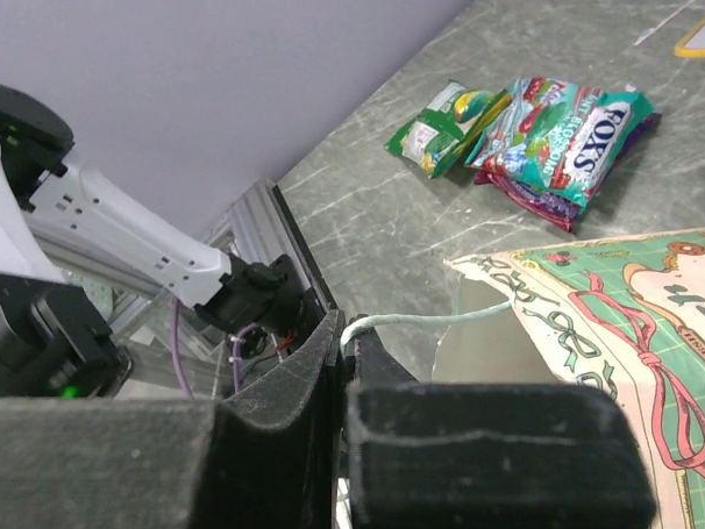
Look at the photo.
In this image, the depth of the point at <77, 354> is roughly 24.0cm.
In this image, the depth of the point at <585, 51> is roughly 55.5cm.
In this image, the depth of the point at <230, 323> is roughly 54.6cm.
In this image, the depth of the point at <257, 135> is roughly 76.2cm.
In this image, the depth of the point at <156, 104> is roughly 66.3cm.
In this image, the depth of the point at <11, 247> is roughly 28.8cm.
